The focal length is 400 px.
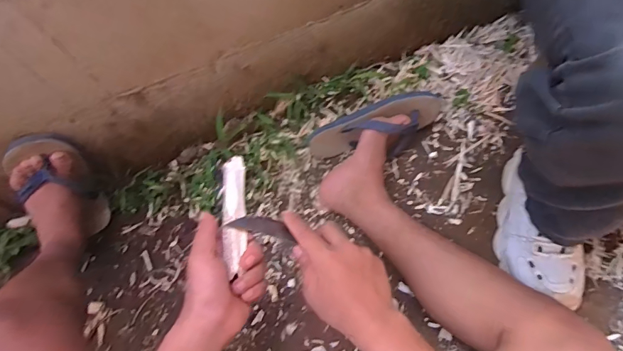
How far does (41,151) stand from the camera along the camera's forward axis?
682mm

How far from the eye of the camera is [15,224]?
833 millimetres

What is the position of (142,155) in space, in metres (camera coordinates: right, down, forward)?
(-0.315, -0.040, 0.789)

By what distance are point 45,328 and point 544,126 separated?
18.77 inches

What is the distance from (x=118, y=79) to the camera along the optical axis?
2.045 ft

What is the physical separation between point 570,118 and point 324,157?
533 mm

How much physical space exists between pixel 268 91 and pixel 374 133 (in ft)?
0.756

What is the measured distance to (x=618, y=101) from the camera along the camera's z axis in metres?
0.228

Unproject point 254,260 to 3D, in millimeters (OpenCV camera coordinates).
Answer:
(-59, 90, 440)

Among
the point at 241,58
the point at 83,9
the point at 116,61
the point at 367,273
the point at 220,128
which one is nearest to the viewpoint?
the point at 367,273

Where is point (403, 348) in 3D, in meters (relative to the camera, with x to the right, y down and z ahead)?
(0.088, 0.164, 0.378)

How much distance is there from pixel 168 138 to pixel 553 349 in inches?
27.15

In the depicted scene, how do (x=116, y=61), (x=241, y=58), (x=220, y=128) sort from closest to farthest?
1. (x=116, y=61)
2. (x=241, y=58)
3. (x=220, y=128)

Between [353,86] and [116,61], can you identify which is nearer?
[116,61]

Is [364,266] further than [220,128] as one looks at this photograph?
No

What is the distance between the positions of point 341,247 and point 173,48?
0.400 metres

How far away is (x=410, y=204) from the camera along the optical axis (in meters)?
0.690

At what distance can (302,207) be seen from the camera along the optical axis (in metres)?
0.755

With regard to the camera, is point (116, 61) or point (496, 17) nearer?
point (116, 61)

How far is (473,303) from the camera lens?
1.582ft

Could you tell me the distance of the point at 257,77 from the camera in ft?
2.372

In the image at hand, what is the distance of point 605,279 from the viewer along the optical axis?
537 millimetres

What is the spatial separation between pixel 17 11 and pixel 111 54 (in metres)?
0.112
